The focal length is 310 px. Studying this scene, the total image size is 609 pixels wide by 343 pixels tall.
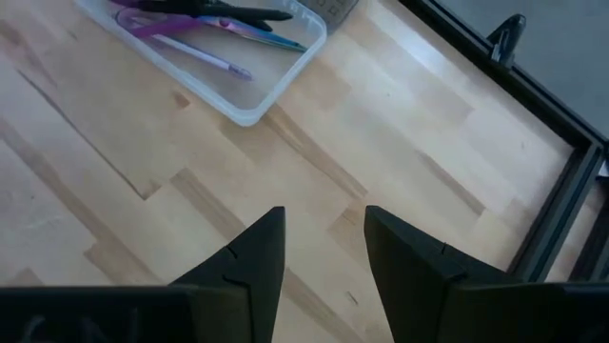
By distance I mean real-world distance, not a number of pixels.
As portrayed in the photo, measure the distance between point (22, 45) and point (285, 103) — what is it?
24.3 centimetres

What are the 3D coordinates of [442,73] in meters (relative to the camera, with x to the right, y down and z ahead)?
(0.158, -0.110, 0.352)

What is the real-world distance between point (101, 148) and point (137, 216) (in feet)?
0.225

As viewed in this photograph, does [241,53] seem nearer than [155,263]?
No

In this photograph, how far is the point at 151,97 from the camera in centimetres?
28.3

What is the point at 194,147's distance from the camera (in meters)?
0.276

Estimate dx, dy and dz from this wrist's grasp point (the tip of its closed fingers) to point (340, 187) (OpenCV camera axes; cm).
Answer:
(2.3, -0.3, 17.9)

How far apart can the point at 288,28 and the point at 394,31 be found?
0.411ft

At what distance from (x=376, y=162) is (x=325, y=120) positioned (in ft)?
0.211

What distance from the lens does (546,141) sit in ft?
1.143

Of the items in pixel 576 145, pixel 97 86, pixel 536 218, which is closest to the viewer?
pixel 97 86

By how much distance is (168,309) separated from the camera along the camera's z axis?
32 mm

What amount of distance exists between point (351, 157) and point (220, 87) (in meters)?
0.143

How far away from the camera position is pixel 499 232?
30.2 centimetres

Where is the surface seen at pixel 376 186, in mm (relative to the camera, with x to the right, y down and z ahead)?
(69, 15, 295)

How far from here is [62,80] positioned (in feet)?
0.898

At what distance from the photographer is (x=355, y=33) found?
34.8 cm

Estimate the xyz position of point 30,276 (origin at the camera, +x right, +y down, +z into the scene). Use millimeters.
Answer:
(-201, 78, 225)

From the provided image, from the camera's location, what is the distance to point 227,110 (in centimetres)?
29.1

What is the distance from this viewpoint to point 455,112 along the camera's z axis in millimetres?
338

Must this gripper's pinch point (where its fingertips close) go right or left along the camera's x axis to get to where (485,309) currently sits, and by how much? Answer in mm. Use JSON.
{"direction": "right", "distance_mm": 19}

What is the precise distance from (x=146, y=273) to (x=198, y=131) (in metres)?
0.125

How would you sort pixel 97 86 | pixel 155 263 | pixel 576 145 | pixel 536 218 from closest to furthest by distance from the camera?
1. pixel 155 263
2. pixel 97 86
3. pixel 536 218
4. pixel 576 145

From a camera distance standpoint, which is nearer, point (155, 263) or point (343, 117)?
point (155, 263)

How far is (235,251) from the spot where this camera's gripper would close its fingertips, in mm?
47

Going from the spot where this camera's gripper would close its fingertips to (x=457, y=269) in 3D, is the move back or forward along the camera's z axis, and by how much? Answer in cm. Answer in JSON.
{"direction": "back", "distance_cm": 4.5}

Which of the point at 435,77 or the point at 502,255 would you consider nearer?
the point at 502,255
